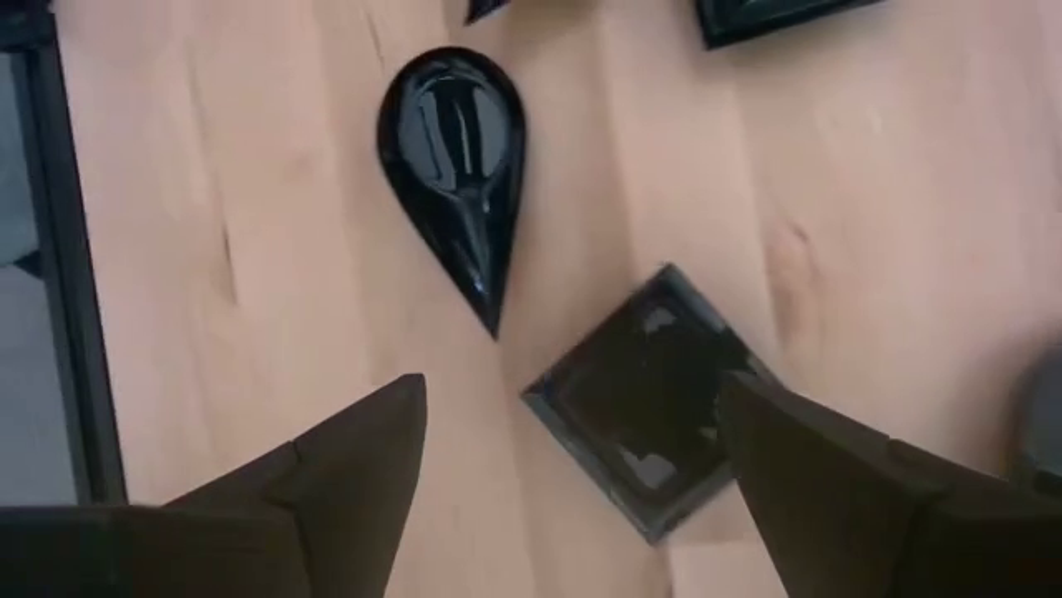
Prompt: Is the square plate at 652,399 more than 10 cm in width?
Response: No

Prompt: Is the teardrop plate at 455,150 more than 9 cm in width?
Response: No

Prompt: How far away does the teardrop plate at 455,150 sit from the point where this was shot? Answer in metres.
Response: 0.170 m, roughly.

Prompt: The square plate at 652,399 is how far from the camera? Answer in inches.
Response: I'd estimate 6.7 in.

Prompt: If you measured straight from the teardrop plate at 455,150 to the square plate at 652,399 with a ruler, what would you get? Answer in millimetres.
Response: It's about 100 mm.

